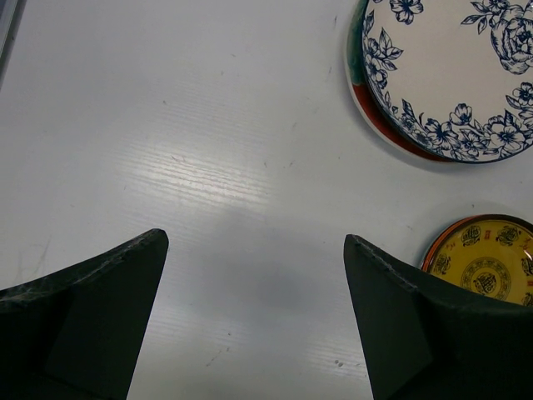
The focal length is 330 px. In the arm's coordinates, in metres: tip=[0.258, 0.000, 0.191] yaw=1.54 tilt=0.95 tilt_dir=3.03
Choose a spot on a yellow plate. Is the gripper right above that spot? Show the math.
Yellow plate: at (481, 254)
Where the gripper would land: (239, 230)
Gap right in the image ≈ 0.252 m
Gap up in the image ≈ -0.022 m
Image right, in the arm's axes = (cos(yaw), sin(yaw)) = (cos(1.54), sin(1.54)) = (0.031, 1.000)
Image up, in the arm's axes = (-sin(yaw), cos(yaw)) = (-1.000, 0.031)
Move = gap right * image right + gap up * image up = 0.252 * (0.031, 1.000) + (-0.022) * (-1.000, 0.031) = (0.030, 0.251) m
New position = tip + move = (0.258, 0.000) + (0.030, 0.251) = (0.288, 0.251) m
Distance to move = sqrt(0.030^2 + 0.251^2) = 0.253 m
Lined up (within 0.02 m)? 0.253 >= 0.02, so no
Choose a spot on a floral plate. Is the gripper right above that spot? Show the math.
Floral plate: at (448, 64)
Where the gripper would land: (239, 230)
Gap right in the image ≈ 0.201 m
Gap up in the image ≈ 0.165 m
Image right, in the arm's axes = (cos(yaw), sin(yaw)) = (cos(1.54), sin(1.54)) = (0.031, 1.000)
Image up, in the arm's axes = (-sin(yaw), cos(yaw)) = (-1.000, 0.031)
Move = gap right * image right + gap up * image up = 0.201 * (0.031, 1.000) + 0.165 * (-1.000, 0.031) = (-0.159, 0.206) m
New position = tip + move = (0.258, 0.000) + (-0.159, 0.206) = (0.099, 0.206) m
Distance to move = sqrt((-0.159)^2 + 0.206^2) = 0.260 m
Lined up (within 0.02 m)? 0.260 >= 0.02, so no
